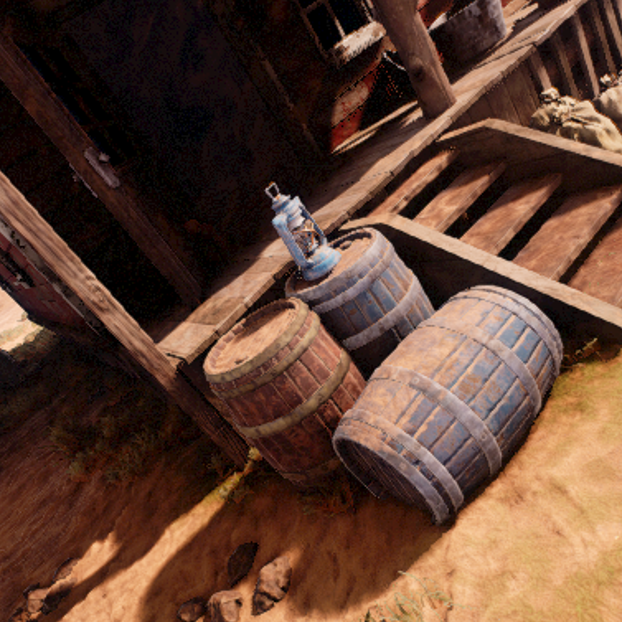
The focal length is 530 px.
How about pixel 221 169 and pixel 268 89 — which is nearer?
pixel 268 89

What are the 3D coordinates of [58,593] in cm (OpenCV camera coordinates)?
(-165, 187, 337)

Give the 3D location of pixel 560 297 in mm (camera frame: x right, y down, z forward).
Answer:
(1282, -56, 2672)

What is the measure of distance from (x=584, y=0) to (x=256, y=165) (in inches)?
237

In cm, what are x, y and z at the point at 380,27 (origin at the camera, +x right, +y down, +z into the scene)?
(81, -317, 632)

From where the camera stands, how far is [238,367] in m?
2.43

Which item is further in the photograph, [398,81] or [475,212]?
[398,81]

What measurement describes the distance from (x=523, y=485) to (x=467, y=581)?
50 cm

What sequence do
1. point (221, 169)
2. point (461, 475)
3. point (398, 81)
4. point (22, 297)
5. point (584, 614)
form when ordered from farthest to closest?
point (221, 169), point (22, 297), point (398, 81), point (461, 475), point (584, 614)

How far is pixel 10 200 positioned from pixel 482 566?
277 cm

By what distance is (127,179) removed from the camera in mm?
3962

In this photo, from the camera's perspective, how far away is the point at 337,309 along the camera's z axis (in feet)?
8.91

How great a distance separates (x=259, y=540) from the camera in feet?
9.10

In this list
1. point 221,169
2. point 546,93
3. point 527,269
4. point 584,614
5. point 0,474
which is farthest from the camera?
point 221,169

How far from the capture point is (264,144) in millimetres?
12284

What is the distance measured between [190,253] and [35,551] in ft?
9.01

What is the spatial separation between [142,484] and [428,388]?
285 centimetres

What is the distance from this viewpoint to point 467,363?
7.16ft

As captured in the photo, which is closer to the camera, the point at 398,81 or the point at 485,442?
the point at 485,442

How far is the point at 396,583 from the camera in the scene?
1.89 m

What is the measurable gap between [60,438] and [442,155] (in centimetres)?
463

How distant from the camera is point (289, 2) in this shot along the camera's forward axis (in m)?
5.72

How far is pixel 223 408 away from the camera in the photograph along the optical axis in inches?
132
